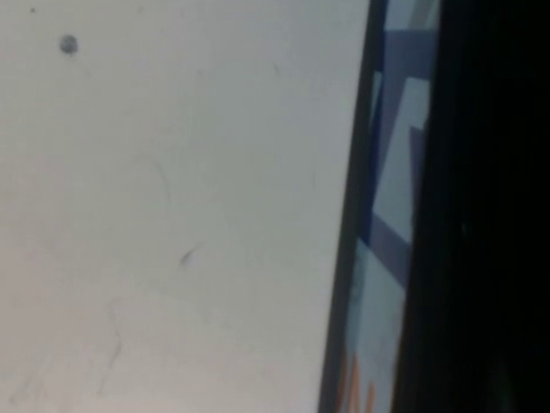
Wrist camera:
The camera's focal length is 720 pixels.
Q1. In this image, is the spot at pixel x=237, y=159 over 20 cm away from the camera?
A: No
B: Yes
A1. A

Q2. Depth estimate for the spot at pixel x=167, y=364, please.
A: 14 cm
B: 8 cm
A2. A

Q3. Tell me the distance between the spot at pixel x=173, y=347 and the spot at pixel x=237, y=159.
A: 4 cm
B: 2 cm
C: 7 cm
A3. A

Q4. depth of the spot at pixel x=192, y=235
A: 6 cm
B: 14 cm
A4. B

Q5. How far do you reckon the spot at pixel x=192, y=235 is from the spot at pixel x=63, y=324?
A: 14 cm
B: 29 cm
C: 6 cm
D: 3 cm
A5. D

Q6. Estimate how far from the lens the spot at pixel x=63, y=324 is.
A: 14 cm
B: 9 cm
A6. A

Q7. How much is the distance from the spot at pixel x=167, y=364 to the spot at pixel x=311, y=179?
A: 5 cm
B: 14 cm
C: 10 cm
D: 7 cm
A7. A

Q8. Tell me the distance from the viewpoint to the spot at pixel x=173, y=347.
A: 30 cm
B: 14 cm
A8. B

